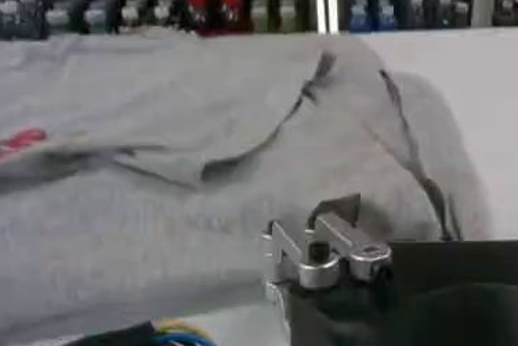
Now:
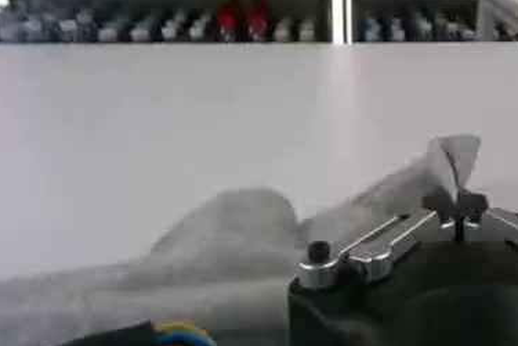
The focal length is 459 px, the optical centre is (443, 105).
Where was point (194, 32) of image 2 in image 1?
[158, 11]
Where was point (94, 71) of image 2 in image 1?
[36, 84]
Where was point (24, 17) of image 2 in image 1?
out of view
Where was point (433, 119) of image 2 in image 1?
[483, 138]
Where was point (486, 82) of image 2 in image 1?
out of view
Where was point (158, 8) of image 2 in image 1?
out of view
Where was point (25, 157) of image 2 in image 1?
out of view
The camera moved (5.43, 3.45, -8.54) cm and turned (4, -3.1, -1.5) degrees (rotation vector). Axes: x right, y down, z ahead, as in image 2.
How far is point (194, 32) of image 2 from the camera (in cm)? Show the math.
In image 1: (158, 11)
Lens distortion: small
Without the rotation = (158, 11) rotated by (-4, 3.1, 1.5) degrees = (196, 40)
Disparity in y = 40 - 32 = 8 px, too small to triangulate
Estimated depth ≈ 122.1 cm
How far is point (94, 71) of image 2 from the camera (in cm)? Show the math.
In image 1: (36, 84)
Lens distortion: too large to triangulate
Estimated depth ≈ 44.0 cm
